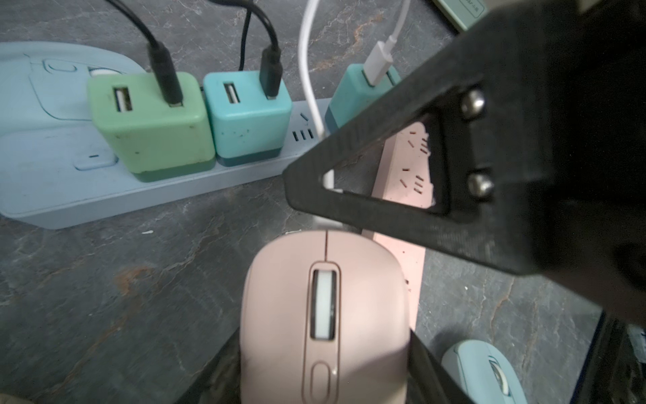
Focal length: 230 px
The distance from the pink strip located at 406,164 to point 235,131 is 14 centimetres.
The camera sees the pink mouse located at 280,297 at a depth of 8 centimetres.
The distance from the camera to point 221,119 is 10 centimetres.
Along the depth axis, the pink strip located at 406,164 lies beyond point 167,197 by 5 centimetres.
The distance separating the pink mouse located at 280,297 and point 447,71 is roughly 8 centimetres.
Of point 447,71 and point 235,131, the one in front from the camera's view is point 447,71.
Of point 120,171 and point 507,196, the one in front from the camera's view is point 507,196.
